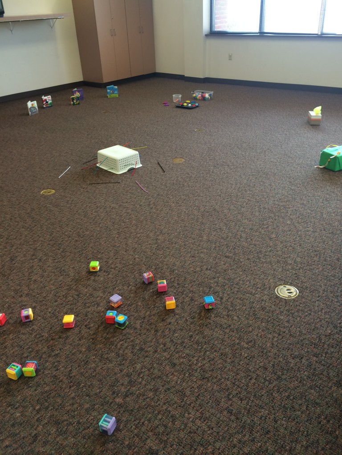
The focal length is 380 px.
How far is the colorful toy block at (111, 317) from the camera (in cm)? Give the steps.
Edge pixels: (111, 310), (111, 324)
True span ≈ 6.4 cm
Span in the image = 324 − 310 = 14 px
Depth = focal length × true span ÷ span in the image = 380 × 6.4 ÷ 14 = 173.7 cm
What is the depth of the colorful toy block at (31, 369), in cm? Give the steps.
Edge pixels: (30, 360), (30, 377)
True span ≈ 6.7 cm
Span in the image = 377 − 360 = 17 px
Depth = focal length × true span ÷ span in the image = 380 × 6.7 ÷ 17 = 149.8 cm
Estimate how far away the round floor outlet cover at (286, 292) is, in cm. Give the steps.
Edge pixels: (275, 289), (298, 294)
True span ≈ 12.2 cm
Span in the image = √((298 − 275)² + (294 − 289)²) = 24 px
Depth = focal length × true span ÷ span in the image = 380 × 12.2 ÷ 24 = 193.2 cm
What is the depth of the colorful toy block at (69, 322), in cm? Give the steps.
Edge pixels: (68, 314), (68, 328)
True span ≈ 6.4 cm
Span in the image = 328 − 314 = 14 px
Depth = focal length × true span ÷ span in the image = 380 × 6.4 ÷ 14 = 173.7 cm
